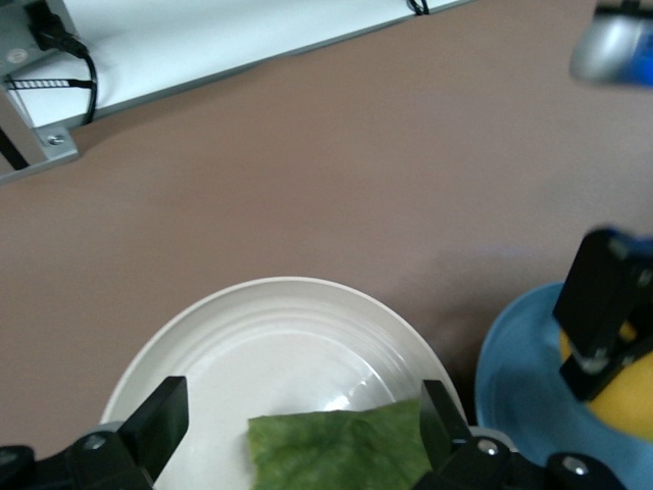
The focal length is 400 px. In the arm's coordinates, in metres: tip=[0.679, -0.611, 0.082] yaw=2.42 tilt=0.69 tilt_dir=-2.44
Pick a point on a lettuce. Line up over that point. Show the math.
Lettuce: at (337, 450)
Spot straight below the gripper: (298, 424)
Error right in the picture ≈ 0.020 m
Error up in the picture ≈ -0.013 m
Picture right, in the arm's axes = (cos(yaw), sin(yaw)) = (cos(2.42), sin(2.42)) = (-0.751, 0.661)
Picture up, in the arm's axes = (-sin(yaw), cos(yaw)) = (-0.661, -0.751)
Move = error right * picture right + error up * picture up = 0.020 * (-0.751, 0.661) + (-0.013) * (-0.661, -0.751) = (-0.006, 0.023) m
New position = tip + move = (0.679, -0.611) + (-0.006, 0.023) = (0.673, -0.588) m
Length of the move = sqrt((-0.006)^2 + 0.023^2) = 0.024 m
Lined up to begin with (within 0.02 m)? 0.024 >= 0.02, so no
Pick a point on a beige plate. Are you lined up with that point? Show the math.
Beige plate: at (256, 327)
Spot straight below the gripper: (298, 424)
Error right in the picture ≈ -0.029 m
Error up in the picture ≈ 0.061 m
Picture right, in the arm's axes = (cos(yaw), sin(yaw)) = (cos(2.42), sin(2.42)) = (-0.751, 0.661)
Picture up, in the arm's axes = (-sin(yaw), cos(yaw)) = (-0.661, -0.751)
Move = error right * picture right + error up * picture up = -0.029 * (-0.751, 0.661) + 0.061 * (-0.661, -0.751) = (-0.019, -0.065) m
New position = tip + move = (0.679, -0.611) + (-0.019, -0.065) = (0.660, -0.676) m
Length of the move = sqrt((-0.019)^2 + (-0.065)^2) = 0.068 m
Lined up (within 0.02 m)? 0.068 >= 0.02, so no
